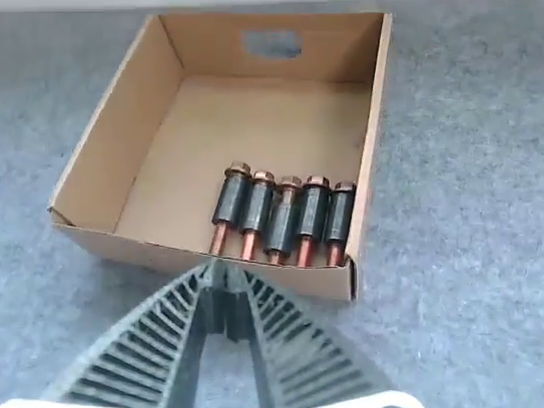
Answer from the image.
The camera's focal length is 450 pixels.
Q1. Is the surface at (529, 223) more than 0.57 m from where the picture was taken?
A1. No

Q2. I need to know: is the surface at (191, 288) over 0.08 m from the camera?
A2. Yes

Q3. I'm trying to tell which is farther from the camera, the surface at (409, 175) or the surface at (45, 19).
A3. The surface at (45, 19)

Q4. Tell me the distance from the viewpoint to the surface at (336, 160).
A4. 0.332 m

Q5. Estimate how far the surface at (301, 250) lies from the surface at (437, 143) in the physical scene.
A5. 0.126 m

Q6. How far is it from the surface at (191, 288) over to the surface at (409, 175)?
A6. 0.230 m

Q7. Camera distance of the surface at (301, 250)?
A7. 0.296 m

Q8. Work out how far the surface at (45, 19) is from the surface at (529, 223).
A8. 0.555 m

